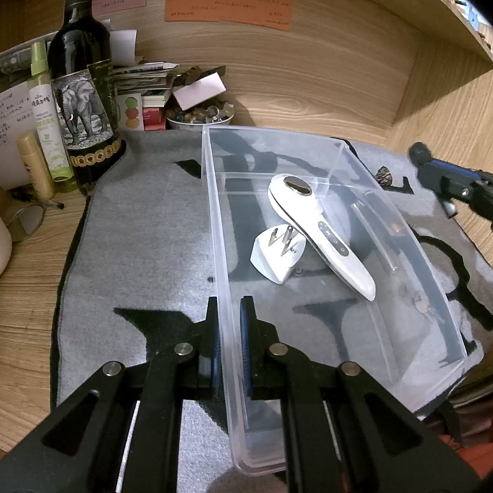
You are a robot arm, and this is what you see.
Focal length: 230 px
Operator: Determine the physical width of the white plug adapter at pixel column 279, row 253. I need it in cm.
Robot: I'd put it at 3.7 centimetres.
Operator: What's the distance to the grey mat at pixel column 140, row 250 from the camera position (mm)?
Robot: The grey mat at pixel column 140, row 250 sits about 199 millimetres away.
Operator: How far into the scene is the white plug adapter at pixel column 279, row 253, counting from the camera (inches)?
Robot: I'd estimate 6.8 inches.
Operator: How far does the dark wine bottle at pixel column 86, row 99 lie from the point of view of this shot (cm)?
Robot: It's 15.9 centimetres away.
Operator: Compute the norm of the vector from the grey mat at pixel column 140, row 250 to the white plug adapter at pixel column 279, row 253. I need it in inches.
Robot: Just about 4.8 inches.
